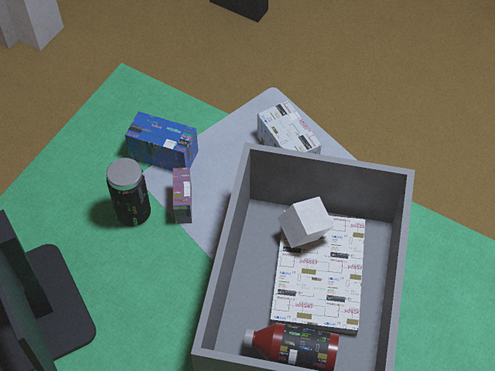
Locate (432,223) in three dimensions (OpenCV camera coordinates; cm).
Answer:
(35.2, 7.3, 150.4)

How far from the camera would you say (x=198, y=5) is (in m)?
2.893

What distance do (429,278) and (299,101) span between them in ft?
4.258

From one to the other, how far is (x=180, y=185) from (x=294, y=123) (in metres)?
0.257

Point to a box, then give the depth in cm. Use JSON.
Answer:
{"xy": [162, 142], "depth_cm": 151.1}

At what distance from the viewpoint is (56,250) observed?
1.464 meters

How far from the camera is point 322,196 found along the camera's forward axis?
1472 millimetres

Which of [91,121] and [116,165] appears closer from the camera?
[116,165]

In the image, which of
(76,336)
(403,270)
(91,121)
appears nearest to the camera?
(403,270)

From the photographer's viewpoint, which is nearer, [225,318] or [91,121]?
[225,318]

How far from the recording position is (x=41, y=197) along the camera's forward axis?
153.8 cm

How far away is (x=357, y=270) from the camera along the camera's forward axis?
1420 millimetres

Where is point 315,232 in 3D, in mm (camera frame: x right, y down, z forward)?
(118, 82, 1382)

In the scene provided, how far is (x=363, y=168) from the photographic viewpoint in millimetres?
1371

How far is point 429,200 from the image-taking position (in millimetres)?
2435

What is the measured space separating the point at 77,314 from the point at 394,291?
1.817 feet

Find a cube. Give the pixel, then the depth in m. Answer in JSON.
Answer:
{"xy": [305, 222], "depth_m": 1.383}

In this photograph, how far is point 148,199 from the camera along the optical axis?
1485 millimetres

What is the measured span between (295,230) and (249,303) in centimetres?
15.4
